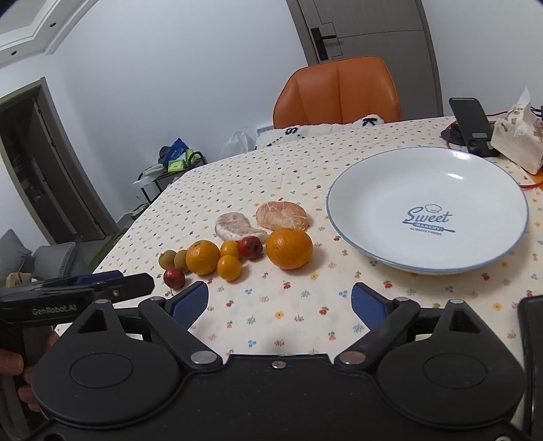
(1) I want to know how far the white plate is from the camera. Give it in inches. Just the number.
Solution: 9.2
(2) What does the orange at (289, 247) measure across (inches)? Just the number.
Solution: 1.7
